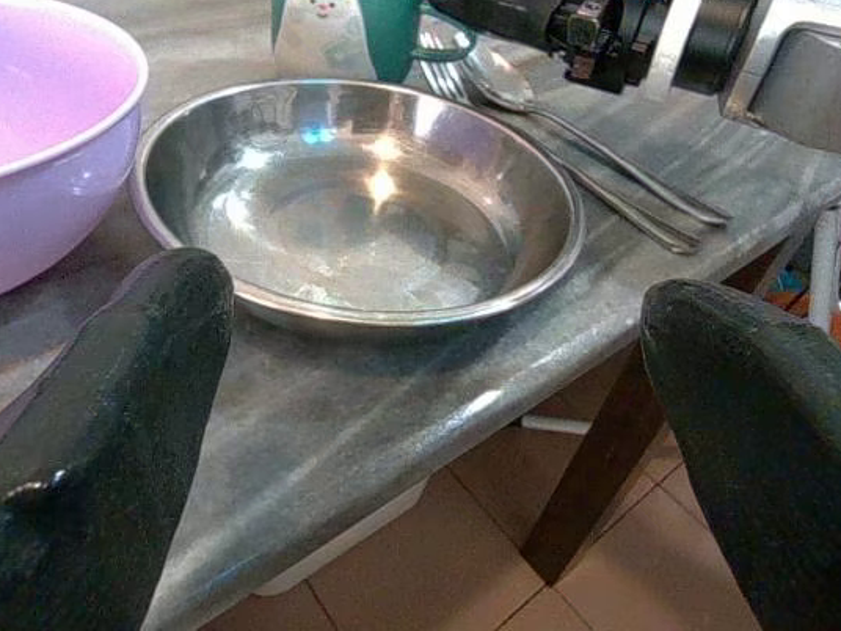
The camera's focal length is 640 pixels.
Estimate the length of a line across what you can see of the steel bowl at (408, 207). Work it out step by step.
Physical span ≈ 15.3 cm
Opposite edges: (137, 207), (581, 207)
Apparent span = 581 - 137 = 444 px
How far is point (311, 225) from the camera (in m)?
0.246
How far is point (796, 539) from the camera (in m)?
0.067
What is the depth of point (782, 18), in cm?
22.4
